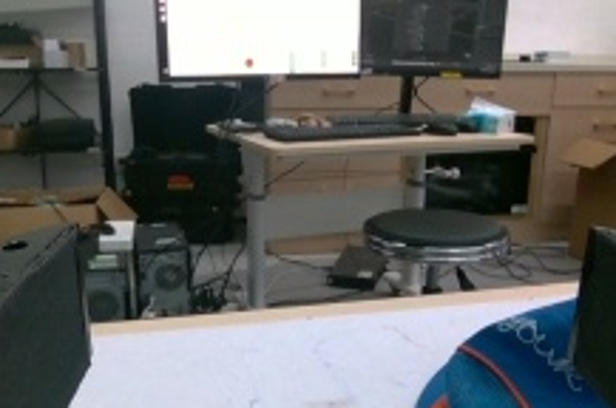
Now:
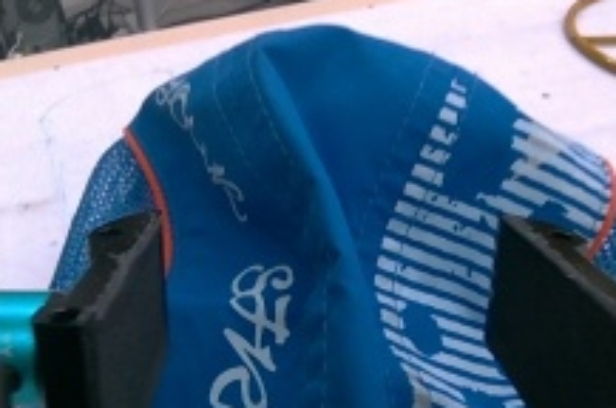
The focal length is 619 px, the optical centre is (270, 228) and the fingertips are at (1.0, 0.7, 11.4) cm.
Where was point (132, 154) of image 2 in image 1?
[474, 358]
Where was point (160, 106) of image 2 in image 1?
[503, 332]
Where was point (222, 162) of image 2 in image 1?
[567, 365]
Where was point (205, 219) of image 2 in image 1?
[546, 392]
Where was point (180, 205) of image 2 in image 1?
[525, 385]
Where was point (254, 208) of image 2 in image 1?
[587, 382]
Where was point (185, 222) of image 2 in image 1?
[532, 394]
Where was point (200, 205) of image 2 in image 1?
[540, 385]
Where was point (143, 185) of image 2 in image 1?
[490, 374]
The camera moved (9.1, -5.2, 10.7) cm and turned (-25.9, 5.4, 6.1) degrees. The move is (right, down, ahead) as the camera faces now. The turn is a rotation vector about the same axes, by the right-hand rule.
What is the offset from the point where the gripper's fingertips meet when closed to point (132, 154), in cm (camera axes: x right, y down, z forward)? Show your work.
Same point in image 1: (474, 358)
Lens distortion: small
Corrected for the turn = (474, 358) rotated by (25.9, -5.4, -6.1) degrees = (410, 54)
Shift in x = 410 - 132 = 278 px
Pixels from centre = 410 - 270 = 140 px
Depth = (focal length * move right - pixels from centre * move ahead) / shift = (619 * 9.1 - 140 * 10.7) / 278 = (5632.9 - 1498) / 278 = 4134.9 / 278 = 14.9 cm
Right of the camera = (x - centre x) * depth / focal length = (132 - 270) * 14.9 / 619 = -3.3 cm
Down from the camera = (y - centre y) * depth / focal length = (154 - 228) * 14.9 / 619 = -1.8 cm
Offset = (right, down, depth) - fingertips = (-3.3, -1.8, 14.9) - (1.0, 0.7, 11.4) = (-4.3, -2.5, 3.5) cm
Would the fingertips close on that exact spot? no
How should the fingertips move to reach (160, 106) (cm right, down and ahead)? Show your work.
Same point in image 1: (503, 332)
Lens distortion: small
Corrected for the turn = (503, 332) rotated by (25.9, -5.4, -6.1) degrees = (439, 25)
Shift in x = 439 - 160 = 279 px
Pixels from centre = 439 - 270 = 169 px
Depth = (focal length * move right - pixels from centre * move ahead) / shift = (619 * 9.1 - 169 * 10.7) / 279 = (5632.9 - 1808.3) / 279 = 3824.6 / 279 = 13.7 cm
Right of the camera = (x - centre x) * depth / focal length = (160 - 270) * 13.7 / 619 = -2.4 cm
Down from the camera = (y - centre y) * depth / focal length = (106 - 228) * 13.7 / 619 = -2.7 cm
Offset = (right, down, depth) - fingertips = (-2.4, -2.7, 13.7) - (1.0, 0.7, 11.4) = (-3.4, -3.4, 2.3) cm
Would the fingertips close on that exact spot? no
